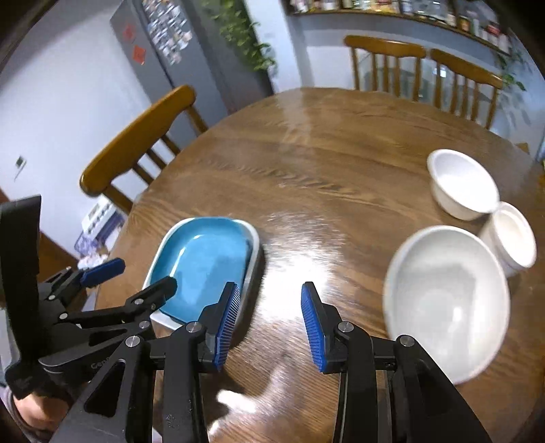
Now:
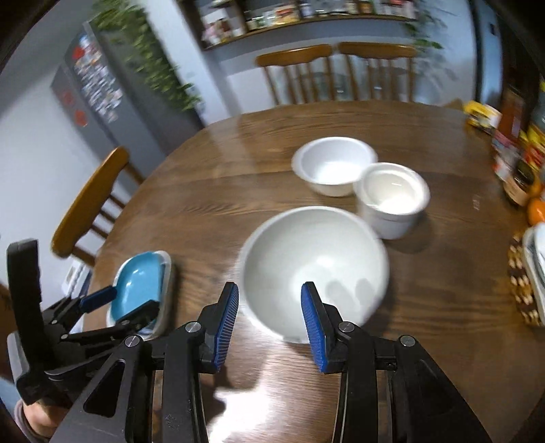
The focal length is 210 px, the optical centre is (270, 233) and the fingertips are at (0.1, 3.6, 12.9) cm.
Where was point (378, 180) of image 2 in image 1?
[501, 218]
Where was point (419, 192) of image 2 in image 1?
[531, 245]
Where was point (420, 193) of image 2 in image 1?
[531, 247]
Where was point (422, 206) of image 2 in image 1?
[533, 262]
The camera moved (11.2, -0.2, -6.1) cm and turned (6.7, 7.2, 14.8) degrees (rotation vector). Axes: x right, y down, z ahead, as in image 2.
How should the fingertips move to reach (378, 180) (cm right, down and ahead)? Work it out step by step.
Match in image 1: (501, 218)
Lens distortion: too large to triangulate
Depth by eye ≈ 23.2 cm
Right of the camera ≈ 13.6 cm
Down from the camera ≈ -6.6 cm
From the fingertips = (right, down, depth) - fingertips = (13.6, -6.6, 23.2) - (0.1, 3.6, 12.9) = (13.5, -10.2, 10.3) cm
Between the fingers? no
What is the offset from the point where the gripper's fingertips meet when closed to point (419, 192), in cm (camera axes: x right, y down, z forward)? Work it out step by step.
Match in image 1: (531, 245)
Lens distortion: too large to triangulate
Depth by eye ≈ 19.0 cm
Right of the camera ≈ 16.8 cm
Down from the camera ≈ -4.6 cm
From the fingertips = (right, down, depth) - fingertips = (16.8, -4.6, 19.0) - (0.1, 3.6, 12.9) = (16.7, -8.2, 6.1) cm
Between the fingers? no
